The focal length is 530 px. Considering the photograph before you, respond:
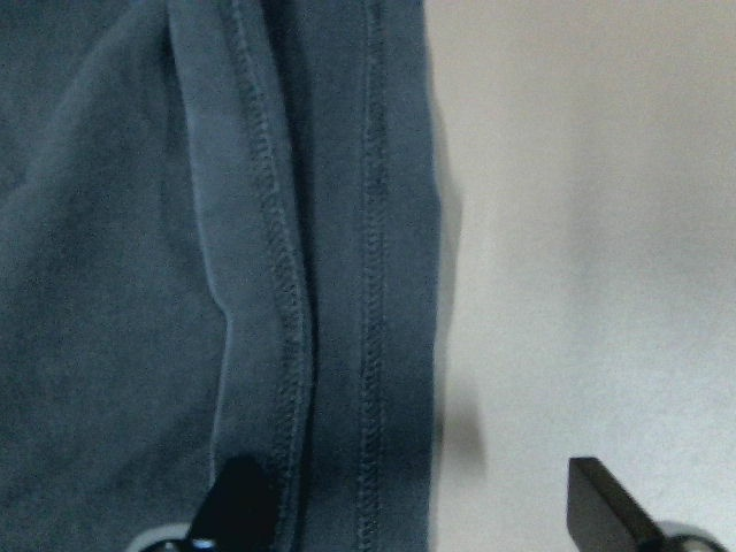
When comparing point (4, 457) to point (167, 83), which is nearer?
point (4, 457)

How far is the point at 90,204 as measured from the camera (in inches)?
6.19

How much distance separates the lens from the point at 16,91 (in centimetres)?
15.9

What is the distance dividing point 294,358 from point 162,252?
5.2 cm

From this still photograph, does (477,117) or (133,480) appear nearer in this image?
(133,480)

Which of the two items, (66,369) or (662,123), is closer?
(66,369)

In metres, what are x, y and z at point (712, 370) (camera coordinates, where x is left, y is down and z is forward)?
(-0.114, 0.032, 0.176)

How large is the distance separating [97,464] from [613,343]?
162mm

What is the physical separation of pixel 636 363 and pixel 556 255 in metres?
0.044

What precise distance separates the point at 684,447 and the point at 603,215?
8.0 centimetres

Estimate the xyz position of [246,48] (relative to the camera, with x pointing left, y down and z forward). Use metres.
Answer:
(0.038, -0.070, 0.165)

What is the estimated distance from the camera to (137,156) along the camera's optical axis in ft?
0.539

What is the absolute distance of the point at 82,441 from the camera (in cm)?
15.0

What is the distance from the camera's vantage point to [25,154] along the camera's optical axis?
158mm

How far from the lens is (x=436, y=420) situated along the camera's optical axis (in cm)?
16.8

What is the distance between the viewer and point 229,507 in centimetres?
11.9

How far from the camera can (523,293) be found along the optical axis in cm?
17.5

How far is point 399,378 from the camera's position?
6.37 inches

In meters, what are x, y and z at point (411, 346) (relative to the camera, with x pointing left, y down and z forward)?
(-0.013, 0.022, 0.164)

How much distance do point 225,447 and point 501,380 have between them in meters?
0.087
